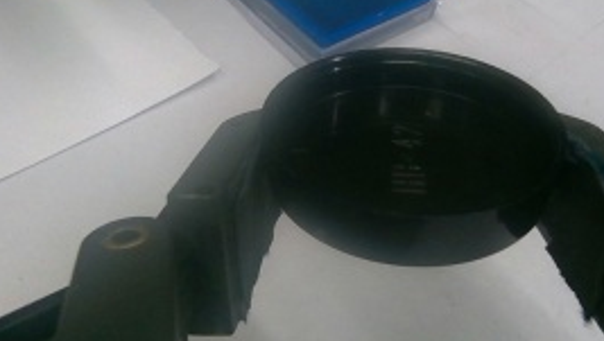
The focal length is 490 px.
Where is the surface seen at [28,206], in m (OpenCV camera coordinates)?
(-0.094, 0.012, 0.184)

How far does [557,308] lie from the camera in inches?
6.92

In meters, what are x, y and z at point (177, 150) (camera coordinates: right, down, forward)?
(-0.049, -0.009, 0.203)

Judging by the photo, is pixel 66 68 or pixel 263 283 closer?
pixel 263 283

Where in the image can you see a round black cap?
(410,156)

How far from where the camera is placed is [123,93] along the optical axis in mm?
218

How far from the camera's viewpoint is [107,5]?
25.0 cm

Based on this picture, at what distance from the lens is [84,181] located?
0.628 ft

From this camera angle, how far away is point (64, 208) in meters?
0.185

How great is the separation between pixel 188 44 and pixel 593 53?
0.230 metres

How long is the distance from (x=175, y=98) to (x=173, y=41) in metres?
0.037

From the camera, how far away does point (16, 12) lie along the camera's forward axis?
0.790 feet

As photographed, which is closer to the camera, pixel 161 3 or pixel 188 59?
pixel 188 59

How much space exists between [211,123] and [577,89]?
19.3cm

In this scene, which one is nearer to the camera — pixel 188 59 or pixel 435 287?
pixel 435 287

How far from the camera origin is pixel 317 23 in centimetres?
23.7

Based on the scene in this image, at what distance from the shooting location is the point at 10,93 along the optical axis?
21.2 centimetres

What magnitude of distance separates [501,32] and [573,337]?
6.95 inches
